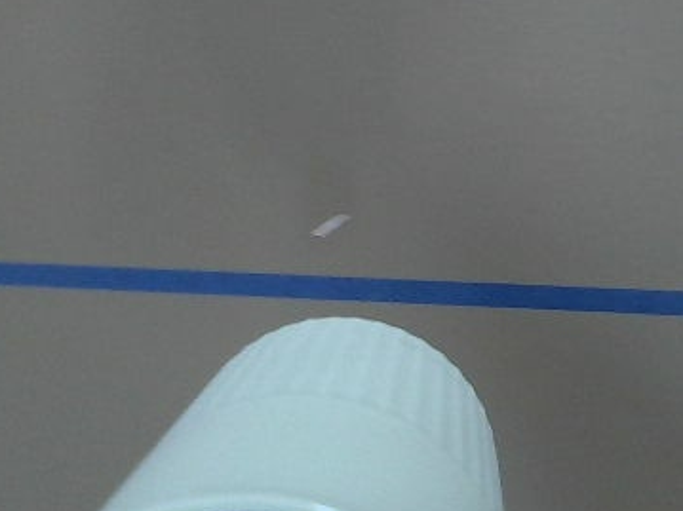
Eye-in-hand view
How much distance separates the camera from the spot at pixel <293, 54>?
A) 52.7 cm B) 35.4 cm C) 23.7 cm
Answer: B
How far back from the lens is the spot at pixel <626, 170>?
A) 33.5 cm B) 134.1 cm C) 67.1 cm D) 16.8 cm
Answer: A
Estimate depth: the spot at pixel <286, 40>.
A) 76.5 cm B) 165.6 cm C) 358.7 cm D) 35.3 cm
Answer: D
